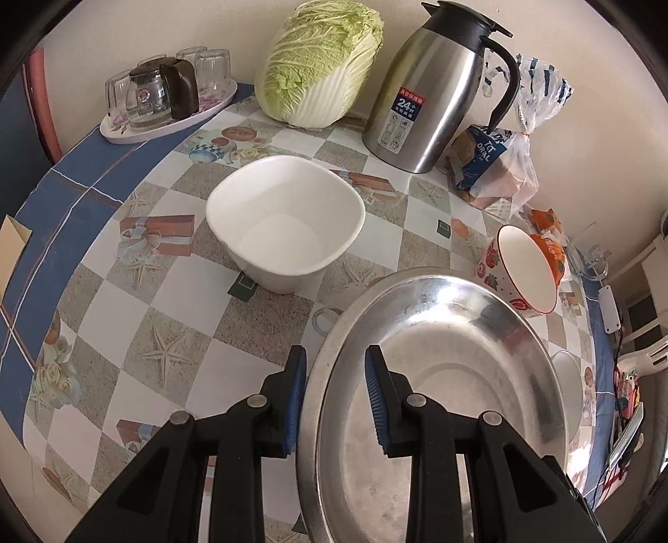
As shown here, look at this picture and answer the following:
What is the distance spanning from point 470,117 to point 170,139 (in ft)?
1.596

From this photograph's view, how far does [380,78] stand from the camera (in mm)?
331

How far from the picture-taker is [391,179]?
0.319 meters

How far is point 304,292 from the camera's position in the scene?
21.7cm

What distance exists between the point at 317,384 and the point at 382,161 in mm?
338

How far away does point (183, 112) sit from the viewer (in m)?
0.265

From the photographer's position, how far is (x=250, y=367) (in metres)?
0.179

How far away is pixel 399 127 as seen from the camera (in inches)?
11.24

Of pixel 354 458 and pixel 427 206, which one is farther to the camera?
pixel 427 206

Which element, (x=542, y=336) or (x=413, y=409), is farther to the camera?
(x=542, y=336)

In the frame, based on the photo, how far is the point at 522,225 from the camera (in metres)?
0.373

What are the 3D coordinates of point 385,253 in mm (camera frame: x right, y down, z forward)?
(54, -34, 257)

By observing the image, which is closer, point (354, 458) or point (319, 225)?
point (354, 458)

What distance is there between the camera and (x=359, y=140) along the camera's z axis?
0.350 metres

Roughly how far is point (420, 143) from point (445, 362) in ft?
0.942

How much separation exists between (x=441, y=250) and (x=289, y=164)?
19.3cm

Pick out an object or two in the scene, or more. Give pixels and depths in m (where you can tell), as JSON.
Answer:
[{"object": "steel thermos jug", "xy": [430, 92], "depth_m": 0.231}, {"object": "bread bag", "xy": [497, 167], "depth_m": 0.266}, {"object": "white square bowl", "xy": [286, 226], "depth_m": 0.242}, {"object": "cabbage", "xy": [317, 63]}]

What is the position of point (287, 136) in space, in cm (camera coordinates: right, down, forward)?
(-6.4, -21.1, 31.1)
